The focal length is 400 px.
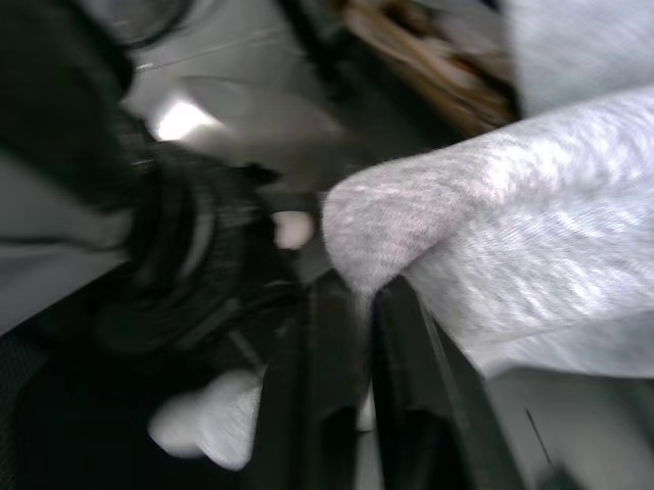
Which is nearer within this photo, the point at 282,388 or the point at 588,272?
the point at 282,388

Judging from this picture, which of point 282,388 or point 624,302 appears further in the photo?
point 624,302

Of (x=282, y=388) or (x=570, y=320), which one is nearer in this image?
(x=282, y=388)

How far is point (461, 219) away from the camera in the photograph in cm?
8.4

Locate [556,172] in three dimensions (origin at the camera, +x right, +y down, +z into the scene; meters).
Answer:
(0.050, -0.015, 0.085)

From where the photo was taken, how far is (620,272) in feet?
0.29

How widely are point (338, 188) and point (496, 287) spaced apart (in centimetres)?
4.4

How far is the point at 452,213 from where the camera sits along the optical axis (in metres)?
0.08

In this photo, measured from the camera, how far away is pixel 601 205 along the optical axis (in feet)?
0.29

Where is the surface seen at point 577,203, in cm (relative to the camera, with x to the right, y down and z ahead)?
(5.6, -0.9, 8.8)

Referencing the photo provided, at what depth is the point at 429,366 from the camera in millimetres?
66

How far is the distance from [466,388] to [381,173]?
4.5 cm

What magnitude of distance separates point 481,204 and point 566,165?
0.068 feet

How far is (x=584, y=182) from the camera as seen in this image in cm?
8.6

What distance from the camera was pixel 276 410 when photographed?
6.2 centimetres

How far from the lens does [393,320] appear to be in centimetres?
7.3

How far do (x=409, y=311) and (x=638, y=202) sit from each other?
5.9cm

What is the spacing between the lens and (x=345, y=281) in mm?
82

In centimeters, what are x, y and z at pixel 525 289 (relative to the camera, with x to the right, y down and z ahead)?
(4.7, 1.0, 9.3)

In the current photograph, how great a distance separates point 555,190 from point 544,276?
0.77 inches

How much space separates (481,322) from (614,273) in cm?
3.1
